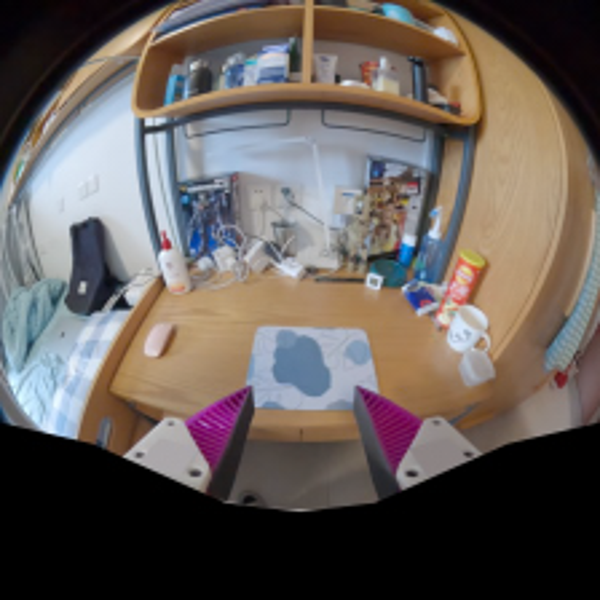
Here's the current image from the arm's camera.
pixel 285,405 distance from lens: 40.8 cm
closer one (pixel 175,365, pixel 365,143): pixel 175,365
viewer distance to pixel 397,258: 79.4 cm
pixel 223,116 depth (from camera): 54.9 cm
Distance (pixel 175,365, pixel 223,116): 74.9 cm
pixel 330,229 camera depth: 79.1 cm
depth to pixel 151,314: 59.8 cm
